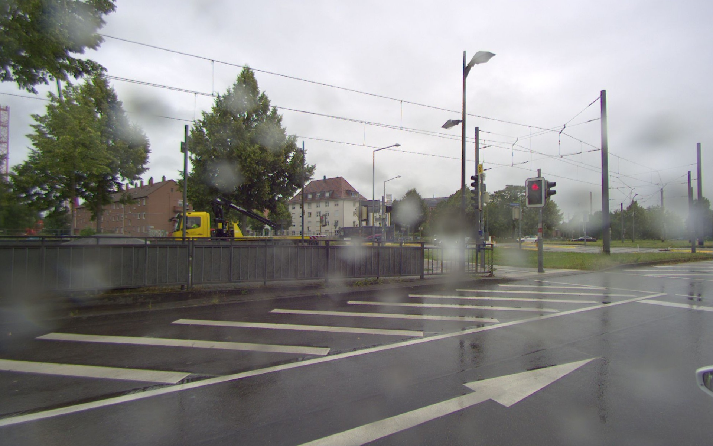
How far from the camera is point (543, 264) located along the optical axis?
579 inches

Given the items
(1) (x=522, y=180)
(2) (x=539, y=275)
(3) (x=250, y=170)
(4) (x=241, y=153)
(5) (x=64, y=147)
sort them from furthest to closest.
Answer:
(3) (x=250, y=170) > (4) (x=241, y=153) > (5) (x=64, y=147) > (1) (x=522, y=180) > (2) (x=539, y=275)

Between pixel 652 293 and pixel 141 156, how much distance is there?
2809cm

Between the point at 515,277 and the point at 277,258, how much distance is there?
7028mm

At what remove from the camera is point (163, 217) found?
7757 centimetres

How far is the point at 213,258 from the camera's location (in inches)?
279

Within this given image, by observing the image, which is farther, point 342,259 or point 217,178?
point 217,178

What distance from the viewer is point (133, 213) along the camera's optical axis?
7922cm

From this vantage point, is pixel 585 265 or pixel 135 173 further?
pixel 135 173

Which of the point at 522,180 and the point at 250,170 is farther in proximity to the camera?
the point at 250,170

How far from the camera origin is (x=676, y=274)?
38.0 ft

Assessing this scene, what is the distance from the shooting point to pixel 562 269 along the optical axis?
12.5 m

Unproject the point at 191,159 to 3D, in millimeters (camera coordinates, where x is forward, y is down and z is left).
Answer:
(31659, -5507, 14536)

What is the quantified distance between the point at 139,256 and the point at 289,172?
2682 centimetres

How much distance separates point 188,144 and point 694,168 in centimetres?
4299

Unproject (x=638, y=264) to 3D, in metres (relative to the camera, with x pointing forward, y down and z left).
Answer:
(14.38, 1.48, -10.97)

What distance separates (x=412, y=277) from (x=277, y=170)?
24.2 m

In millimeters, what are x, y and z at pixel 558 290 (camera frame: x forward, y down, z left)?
(8737, 1479, -4767)

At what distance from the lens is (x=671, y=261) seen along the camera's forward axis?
1529 cm

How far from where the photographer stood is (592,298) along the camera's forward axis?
7.66m

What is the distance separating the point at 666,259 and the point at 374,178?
46.5ft

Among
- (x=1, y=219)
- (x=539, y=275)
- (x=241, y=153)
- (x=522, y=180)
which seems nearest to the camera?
(x=539, y=275)

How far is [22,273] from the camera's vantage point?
18.5ft
